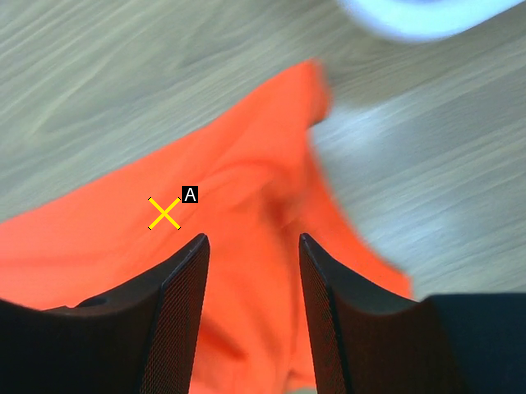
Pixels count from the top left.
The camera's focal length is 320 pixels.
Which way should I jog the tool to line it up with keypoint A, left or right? left
